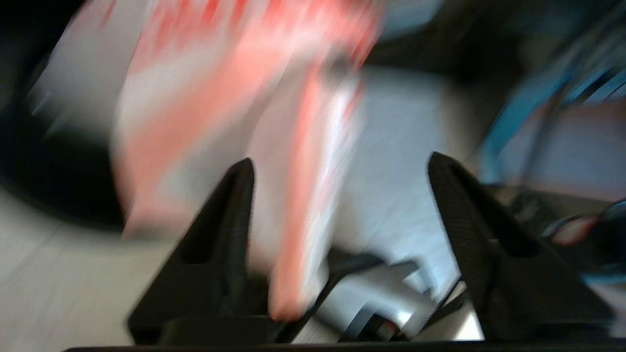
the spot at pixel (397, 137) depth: 85.4 cm
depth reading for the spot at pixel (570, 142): 90.2 cm
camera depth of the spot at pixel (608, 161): 87.1 cm
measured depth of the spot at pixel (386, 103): 81.3 cm
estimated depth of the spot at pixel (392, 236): 90.7 cm
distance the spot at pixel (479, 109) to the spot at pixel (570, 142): 27.0 cm
